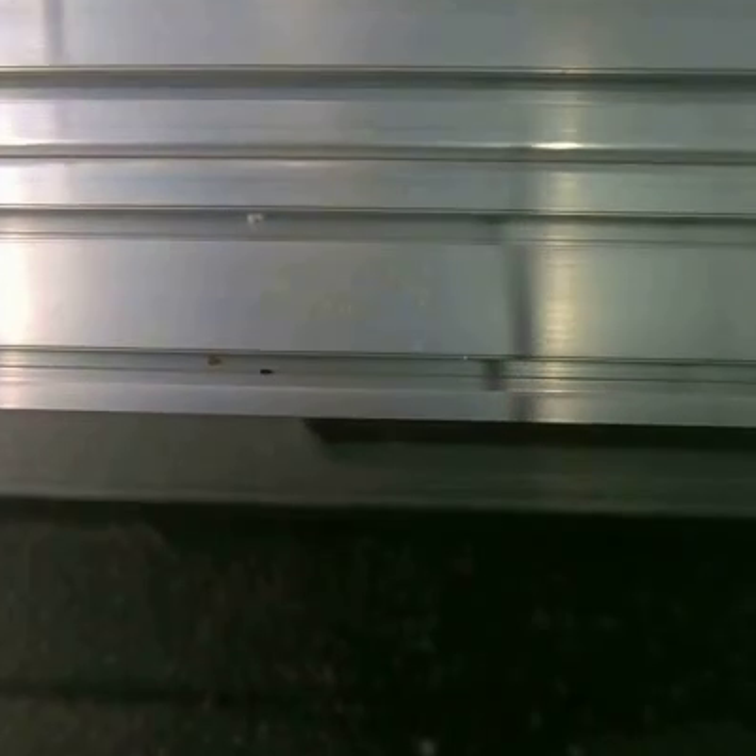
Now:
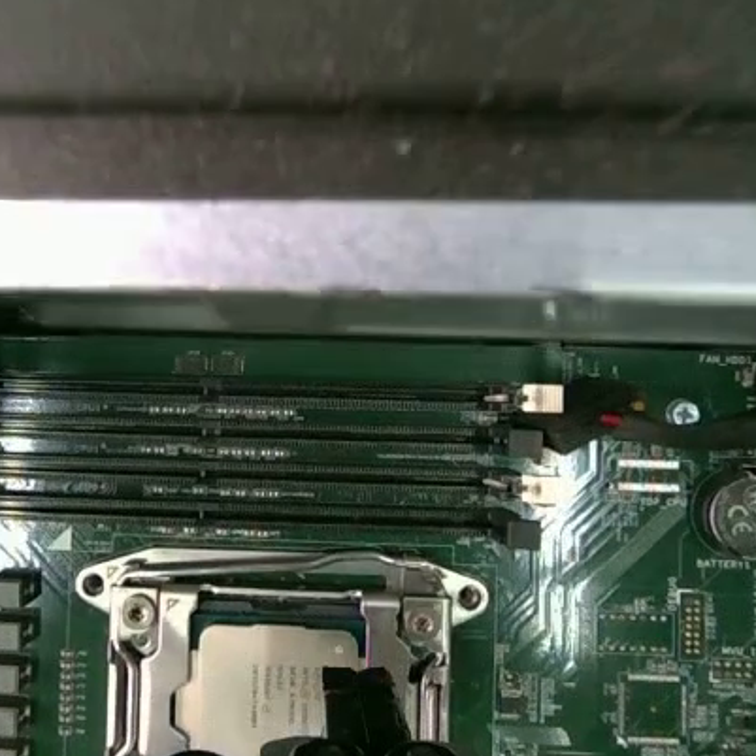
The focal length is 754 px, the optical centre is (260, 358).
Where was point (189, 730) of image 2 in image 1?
out of view
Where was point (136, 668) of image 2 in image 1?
out of view
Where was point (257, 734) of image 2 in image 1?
out of view
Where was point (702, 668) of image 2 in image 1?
out of view
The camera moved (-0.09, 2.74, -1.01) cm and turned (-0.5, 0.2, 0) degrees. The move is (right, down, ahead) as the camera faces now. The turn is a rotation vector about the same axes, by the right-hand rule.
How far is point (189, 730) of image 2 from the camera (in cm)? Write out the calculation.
Same point in image 1: out of view, so can't triangulate
Depth ~ 18.0 cm
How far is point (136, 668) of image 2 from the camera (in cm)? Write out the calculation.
Same point in image 1: out of view, so can't triangulate
Depth ~ 18.3 cm
